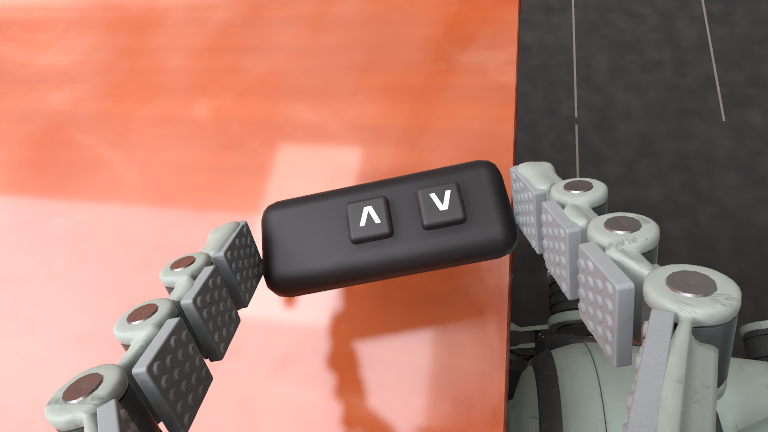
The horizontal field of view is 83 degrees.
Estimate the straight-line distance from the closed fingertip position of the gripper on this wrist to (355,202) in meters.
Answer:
0.02

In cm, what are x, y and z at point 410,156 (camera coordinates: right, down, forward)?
(1.5, -3.4, 25.0)

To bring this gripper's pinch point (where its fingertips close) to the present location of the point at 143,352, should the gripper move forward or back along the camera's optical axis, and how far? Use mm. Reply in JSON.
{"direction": "back", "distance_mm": 47}

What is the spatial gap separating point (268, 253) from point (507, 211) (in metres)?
0.09

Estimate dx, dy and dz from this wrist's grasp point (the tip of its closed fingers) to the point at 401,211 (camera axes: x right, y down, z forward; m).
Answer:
(0.007, -0.008, 0.008)

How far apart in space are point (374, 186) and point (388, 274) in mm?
33

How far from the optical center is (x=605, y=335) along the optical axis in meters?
0.09

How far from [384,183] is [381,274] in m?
0.03

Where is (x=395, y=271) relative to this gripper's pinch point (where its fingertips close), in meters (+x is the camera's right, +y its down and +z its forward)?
(0.005, 0.014, 0.005)

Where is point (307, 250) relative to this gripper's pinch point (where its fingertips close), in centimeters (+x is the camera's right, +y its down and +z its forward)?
(-2.7, 0.6, 0.7)

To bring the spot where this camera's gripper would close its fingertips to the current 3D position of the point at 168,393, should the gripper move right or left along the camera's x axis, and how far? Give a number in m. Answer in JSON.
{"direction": "left", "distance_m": 0.048}

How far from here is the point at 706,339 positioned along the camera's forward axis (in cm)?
7.7

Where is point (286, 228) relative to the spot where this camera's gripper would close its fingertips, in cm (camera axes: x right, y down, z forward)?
(-3.5, -0.1, 1.2)

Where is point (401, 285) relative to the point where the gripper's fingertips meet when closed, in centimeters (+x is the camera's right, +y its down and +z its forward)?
(1.0, 2.9, 7.1)

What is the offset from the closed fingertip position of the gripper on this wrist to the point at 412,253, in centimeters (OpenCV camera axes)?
(1.1, 0.7, 0.2)

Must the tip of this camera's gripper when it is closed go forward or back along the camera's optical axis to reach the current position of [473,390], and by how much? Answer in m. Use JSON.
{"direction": "forward", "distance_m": 0.047}

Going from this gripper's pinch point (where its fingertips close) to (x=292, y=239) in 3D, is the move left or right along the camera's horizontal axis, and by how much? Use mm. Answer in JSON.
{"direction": "left", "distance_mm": 33}

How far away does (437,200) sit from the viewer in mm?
152

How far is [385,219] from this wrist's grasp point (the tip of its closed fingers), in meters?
0.006

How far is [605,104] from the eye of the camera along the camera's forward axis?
1.10m
